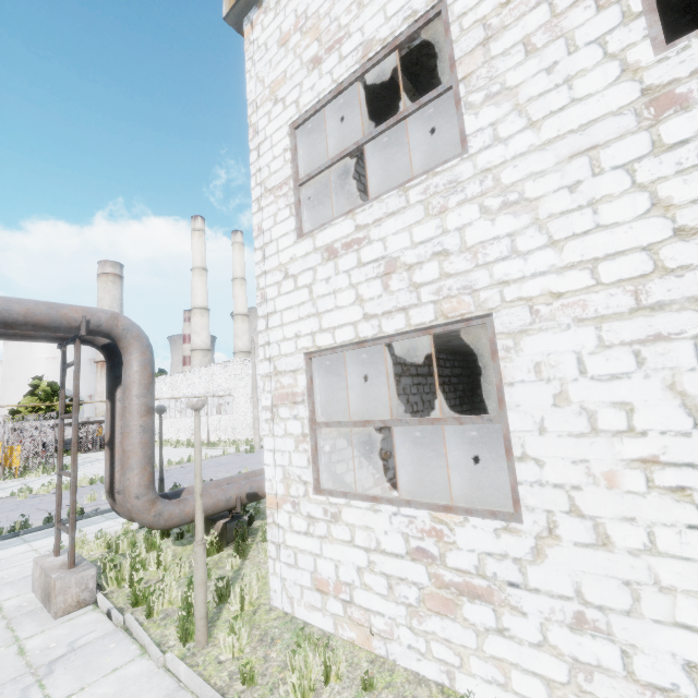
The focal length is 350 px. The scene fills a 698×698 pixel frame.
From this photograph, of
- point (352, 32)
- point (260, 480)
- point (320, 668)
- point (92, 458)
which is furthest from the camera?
point (92, 458)

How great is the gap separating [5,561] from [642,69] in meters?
14.2

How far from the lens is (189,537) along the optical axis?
898 cm

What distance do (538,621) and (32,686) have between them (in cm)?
595

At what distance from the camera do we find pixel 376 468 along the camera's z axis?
7.80 m

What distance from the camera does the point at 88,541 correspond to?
848 cm

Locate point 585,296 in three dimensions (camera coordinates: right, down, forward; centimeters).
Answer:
(215, -48, 318)

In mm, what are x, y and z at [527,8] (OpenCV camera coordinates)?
(1863, -3561, 3646)

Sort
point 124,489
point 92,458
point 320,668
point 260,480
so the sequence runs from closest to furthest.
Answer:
1. point 320,668
2. point 124,489
3. point 260,480
4. point 92,458

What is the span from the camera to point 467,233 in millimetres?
3908

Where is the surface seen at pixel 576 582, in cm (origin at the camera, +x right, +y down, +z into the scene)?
(201, 207, 309)

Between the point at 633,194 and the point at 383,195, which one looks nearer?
the point at 633,194

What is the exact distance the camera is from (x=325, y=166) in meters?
5.45

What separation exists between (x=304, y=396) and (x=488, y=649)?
3.62m

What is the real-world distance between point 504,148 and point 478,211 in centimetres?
66

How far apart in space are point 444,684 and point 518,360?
358 centimetres

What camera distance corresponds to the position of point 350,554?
466 cm

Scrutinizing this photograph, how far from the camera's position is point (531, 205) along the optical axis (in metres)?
3.51

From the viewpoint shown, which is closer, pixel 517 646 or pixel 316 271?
pixel 517 646

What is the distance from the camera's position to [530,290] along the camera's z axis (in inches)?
136

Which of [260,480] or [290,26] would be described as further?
[260,480]

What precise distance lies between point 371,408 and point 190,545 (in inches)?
216

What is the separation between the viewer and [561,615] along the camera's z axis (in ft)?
10.3
